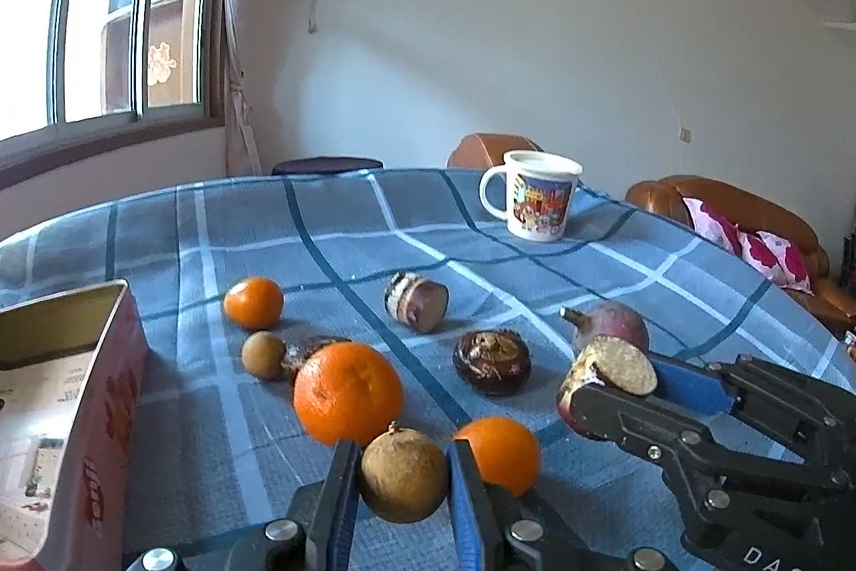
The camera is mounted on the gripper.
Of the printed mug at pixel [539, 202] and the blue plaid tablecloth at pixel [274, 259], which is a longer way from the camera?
the printed mug
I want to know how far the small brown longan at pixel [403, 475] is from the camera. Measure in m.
0.100 m
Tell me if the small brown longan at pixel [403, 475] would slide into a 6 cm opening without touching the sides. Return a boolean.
true
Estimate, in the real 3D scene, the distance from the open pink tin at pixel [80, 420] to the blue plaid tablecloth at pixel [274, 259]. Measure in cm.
26.7 cm
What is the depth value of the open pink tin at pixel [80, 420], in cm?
11.9 cm
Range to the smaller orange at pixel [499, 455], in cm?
14.5 cm
